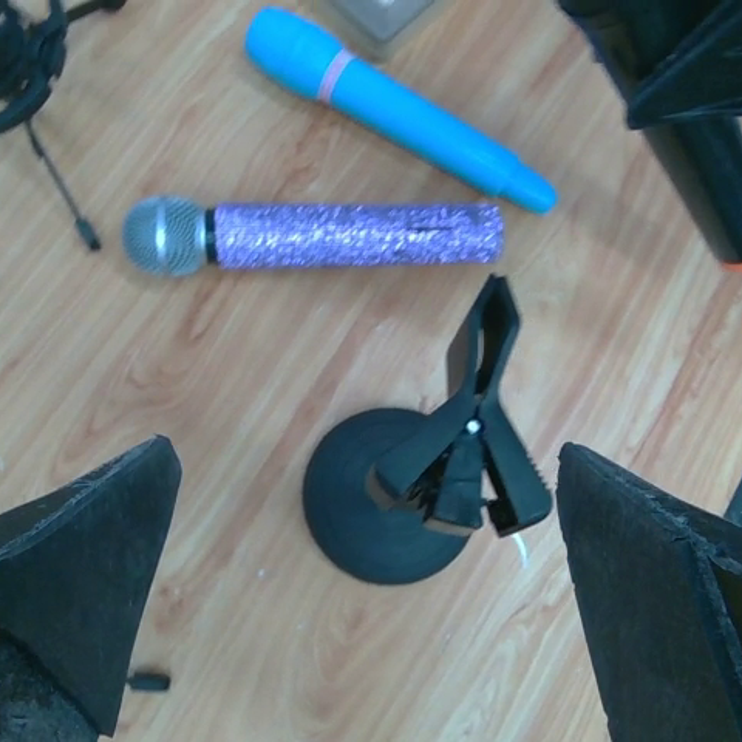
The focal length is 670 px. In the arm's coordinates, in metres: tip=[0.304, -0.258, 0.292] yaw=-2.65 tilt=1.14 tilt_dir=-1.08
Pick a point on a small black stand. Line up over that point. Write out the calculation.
Small black stand: pixel (396, 501)
Going straight down, the gripper lands at: (359, 476)
Error right in the image ≈ 0.011 m
Error up in the image ≈ -0.007 m
Image right, in the arm's axes = (cos(yaw), sin(yaw)) = (cos(-2.65), sin(-2.65)) = (-0.882, -0.472)
Image up, in the arm's axes = (-sin(yaw), cos(yaw)) = (0.472, -0.882)
Move = error right * image right + error up * image up = 0.011 * (-0.882, -0.472) + (-0.007) * (0.472, -0.882) = (-0.013, 0.001) m
Goal = tip + move = (0.304, -0.258) + (-0.013, 0.001) = (0.291, -0.257) m
Distance to move = sqrt((-0.013)^2 + 0.001^2) = 0.013 m
Lined up before moving (within 0.02 m)? 0.013 < 0.02, so yes
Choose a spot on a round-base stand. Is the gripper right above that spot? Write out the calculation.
Round-base stand: pixel (377, 541)
Going straight down, the gripper lands at: (359, 476)
Error right in the image ≈ 0.016 m
Error up in the image ≈ -0.015 m
Image right, in the arm's axes = (cos(yaw), sin(yaw)) = (cos(-2.65), sin(-2.65)) = (-0.882, -0.472)
Image up, in the arm's axes = (-sin(yaw), cos(yaw)) = (0.472, -0.882)
Move = error right * image right + error up * image up = 0.016 * (-0.882, -0.472) + (-0.015) * (0.472, -0.882) = (-0.021, 0.006) m
Goal = tip + move = (0.304, -0.258) + (-0.021, 0.006) = (0.283, -0.252) m
Distance to move = sqrt((-0.021)^2 + 0.006^2) = 0.022 m
Lined up (within 0.02 m)? 0.022 >= 0.02, so no
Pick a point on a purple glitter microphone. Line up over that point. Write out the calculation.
Purple glitter microphone: pixel (181, 235)
Going straight down, the gripper lands at: (359, 476)
Error right in the image ≈ -0.107 m
Error up in the image ≈ 0.162 m
Image right, in the arm's axes = (cos(yaw), sin(yaw)) = (cos(-2.65), sin(-2.65)) = (-0.882, -0.472)
Image up, in the arm's axes = (-sin(yaw), cos(yaw)) = (0.472, -0.882)
Move = error right * image right + error up * image up = -0.107 * (-0.882, -0.472) + 0.162 * (0.472, -0.882) = (0.171, -0.092) m
Goal = tip + move = (0.304, -0.258) + (0.171, -0.092) = (0.475, -0.350) m
Distance to move = sqrt(0.171^2 + (-0.092)^2) = 0.194 m
Lined up before moving (within 0.02 m)? 0.194 >= 0.02, so no
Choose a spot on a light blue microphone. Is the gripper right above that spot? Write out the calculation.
Light blue microphone: pixel (300, 54)
Going straight down, the gripper lands at: (359, 476)
Error right in the image ≈ -0.041 m
Error up in the image ≈ 0.296 m
Image right, in the arm's axes = (cos(yaw), sin(yaw)) = (cos(-2.65), sin(-2.65)) = (-0.882, -0.472)
Image up, in the arm's axes = (-sin(yaw), cos(yaw)) = (0.472, -0.882)
Move = error right * image right + error up * image up = -0.041 * (-0.882, -0.472) + 0.296 * (0.472, -0.882) = (0.176, -0.242) m
Goal = tip + move = (0.304, -0.258) + (0.176, -0.242) = (0.480, -0.500) m
Distance to move = sqrt(0.176^2 + (-0.242)^2) = 0.299 m
Lined up (within 0.02 m)? 0.299 >= 0.02, so no
